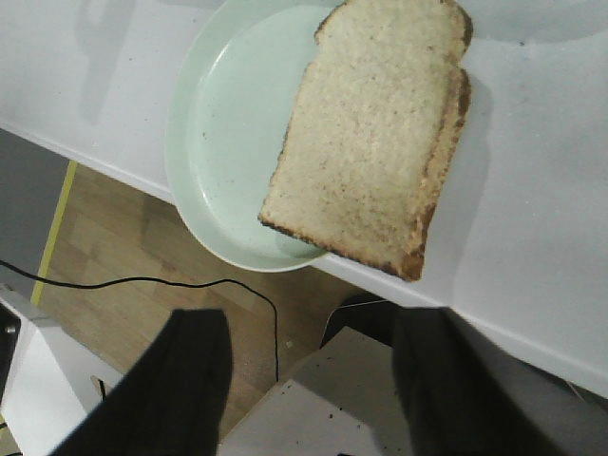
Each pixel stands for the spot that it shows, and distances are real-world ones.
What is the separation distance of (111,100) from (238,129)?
0.521ft

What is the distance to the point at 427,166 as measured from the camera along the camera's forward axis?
0.218m

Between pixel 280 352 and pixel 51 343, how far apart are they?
2.901 ft

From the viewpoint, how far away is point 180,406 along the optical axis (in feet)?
0.274

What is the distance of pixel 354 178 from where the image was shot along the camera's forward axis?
0.784 feet

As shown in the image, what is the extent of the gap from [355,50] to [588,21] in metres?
0.111

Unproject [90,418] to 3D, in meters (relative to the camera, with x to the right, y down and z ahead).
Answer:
(-0.036, 0.034, 0.080)

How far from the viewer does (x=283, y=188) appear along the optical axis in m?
0.271

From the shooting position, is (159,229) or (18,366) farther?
(159,229)

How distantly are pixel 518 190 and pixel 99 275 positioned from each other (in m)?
1.801

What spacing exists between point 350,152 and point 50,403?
0.371 metres

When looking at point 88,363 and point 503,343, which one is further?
point 88,363

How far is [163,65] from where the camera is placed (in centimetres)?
38.3

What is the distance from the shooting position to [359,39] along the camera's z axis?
9.87 inches

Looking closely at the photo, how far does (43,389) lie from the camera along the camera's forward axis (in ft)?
1.424

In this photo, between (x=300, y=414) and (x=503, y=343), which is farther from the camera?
(x=300, y=414)

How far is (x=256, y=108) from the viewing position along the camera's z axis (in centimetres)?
31.8

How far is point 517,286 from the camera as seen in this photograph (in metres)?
0.228

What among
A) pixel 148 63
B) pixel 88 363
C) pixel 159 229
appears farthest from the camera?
pixel 159 229

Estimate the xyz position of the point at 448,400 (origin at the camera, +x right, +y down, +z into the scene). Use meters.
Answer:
(0.026, 0.032, 0.082)

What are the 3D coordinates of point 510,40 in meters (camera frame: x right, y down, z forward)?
(0.107, -0.091, 0.242)

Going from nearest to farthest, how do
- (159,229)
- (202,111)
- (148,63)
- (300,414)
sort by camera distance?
(202,111) < (148,63) < (300,414) < (159,229)

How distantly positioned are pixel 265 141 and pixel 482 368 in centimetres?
24.6
